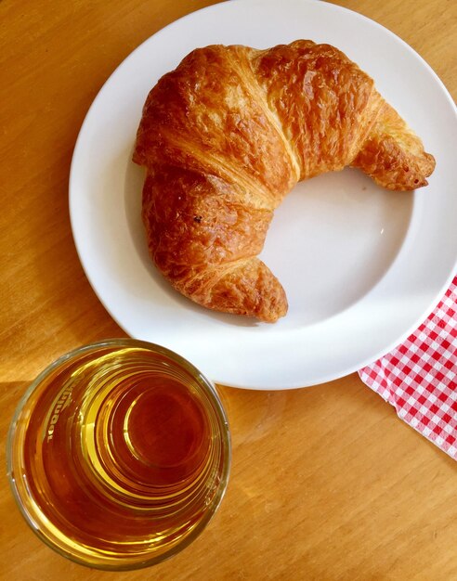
**Width across the tea glass rim near column 224, row 443, please. Round it.**
3 inches

**Does the glass of tea near column 119, row 454 fit in 8.3 inches of space side to side? Answer yes or no.**
Yes

